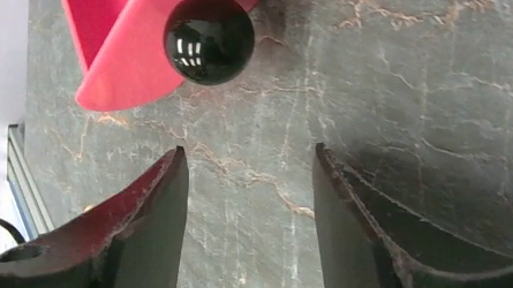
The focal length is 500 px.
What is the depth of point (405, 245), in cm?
7.7
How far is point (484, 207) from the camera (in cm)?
11.5
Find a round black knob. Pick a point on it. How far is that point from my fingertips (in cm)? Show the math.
Where the fingertips would meet: at (249, 159), depth ≈ 15.0 cm
Round black knob: at (211, 27), depth ≈ 15.2 cm
Ahead = object depth - fingertip depth = 15.2 - 15.0 = 0.2 cm
Right of the fingertips ≈ -1.2 cm
Down from the fingertips ≈ -4.0 cm
Total distance = sqrt(ahead^2 + right^2 + down^2) = sqrt(0.2^2 + (-1.2)^2 + (-4.0)^2) = 4.2 cm
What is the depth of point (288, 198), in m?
0.17
